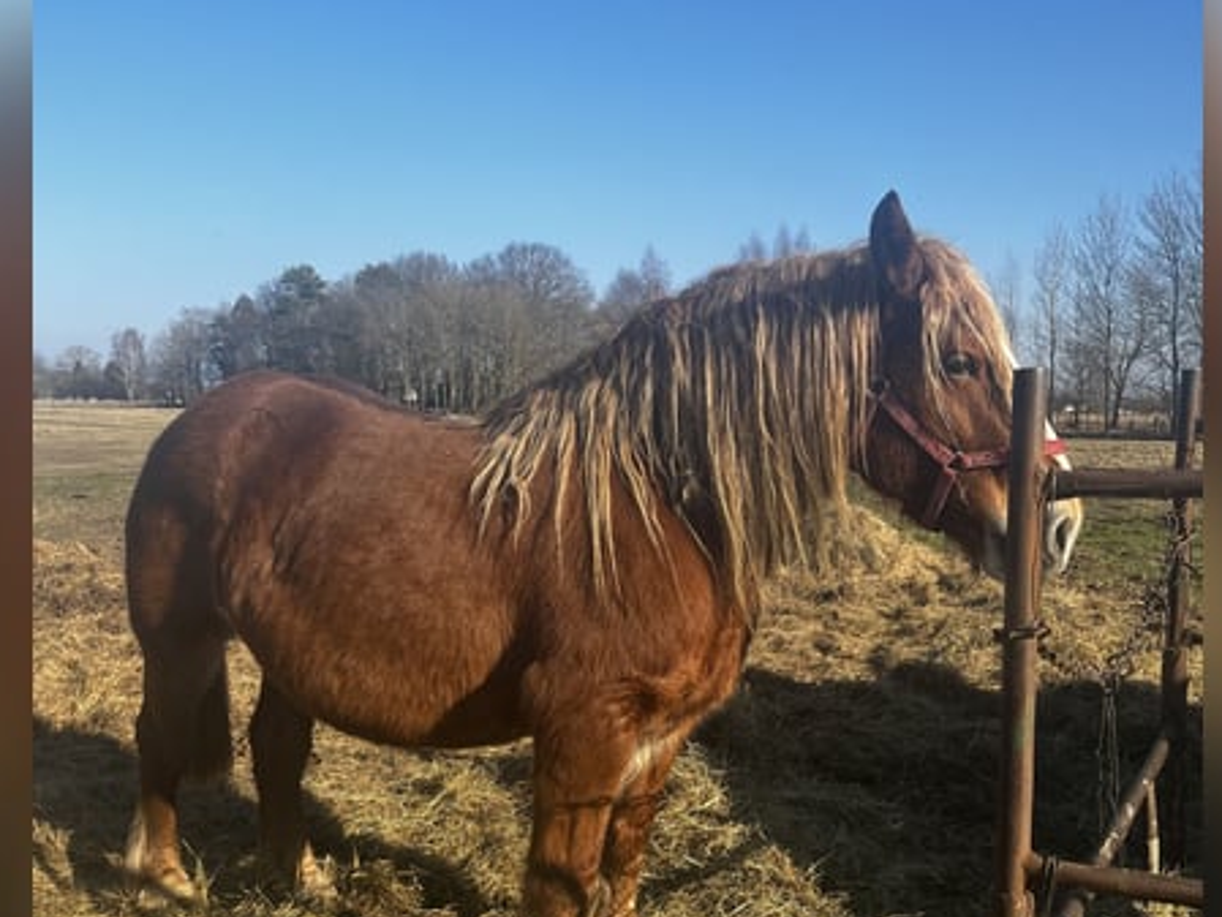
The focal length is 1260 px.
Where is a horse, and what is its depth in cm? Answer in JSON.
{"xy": [548, 570], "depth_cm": 263.0}
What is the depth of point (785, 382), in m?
2.573
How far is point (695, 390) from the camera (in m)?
2.628
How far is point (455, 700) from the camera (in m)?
2.731
